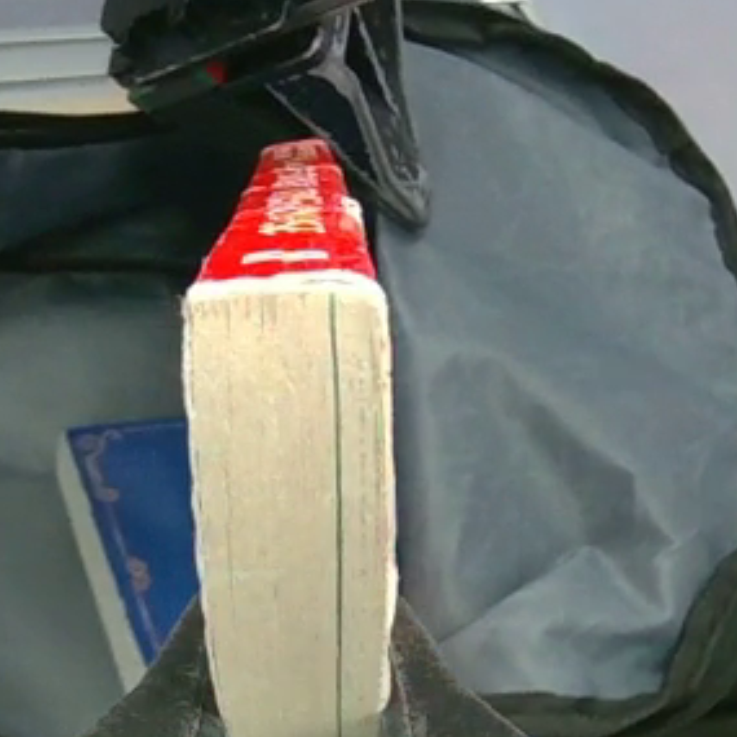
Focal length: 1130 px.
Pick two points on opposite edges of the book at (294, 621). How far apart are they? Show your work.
Physical size ≈ 1.6 cm
Edges: (205, 624), (388, 618)
Size in the image = √((388 - 205)² + (624 - 618)²) = 183 px
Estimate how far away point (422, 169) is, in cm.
36.3
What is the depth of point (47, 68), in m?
0.61
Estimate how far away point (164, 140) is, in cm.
48.3
